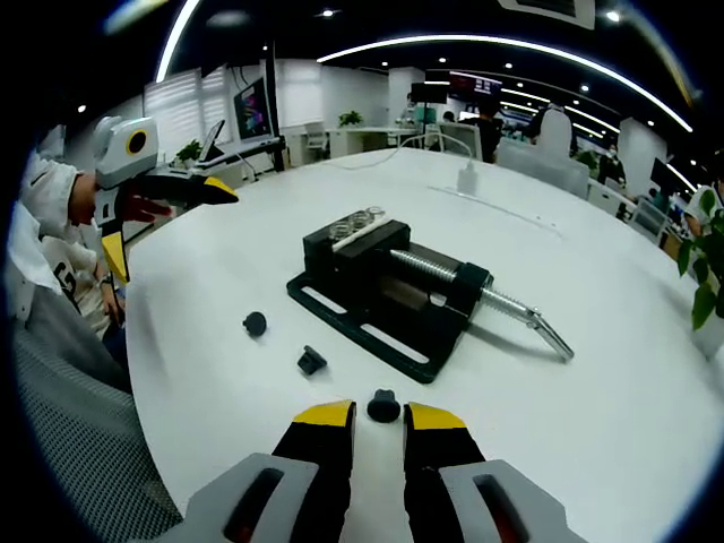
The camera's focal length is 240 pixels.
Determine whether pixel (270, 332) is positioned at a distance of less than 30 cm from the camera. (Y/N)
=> Y
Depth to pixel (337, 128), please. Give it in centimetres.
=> 360.1
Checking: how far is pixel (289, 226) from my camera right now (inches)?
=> 12.7
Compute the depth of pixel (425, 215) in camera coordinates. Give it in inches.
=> 13.7
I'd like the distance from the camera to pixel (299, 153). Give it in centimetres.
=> 383.6
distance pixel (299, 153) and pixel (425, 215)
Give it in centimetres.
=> 449.6
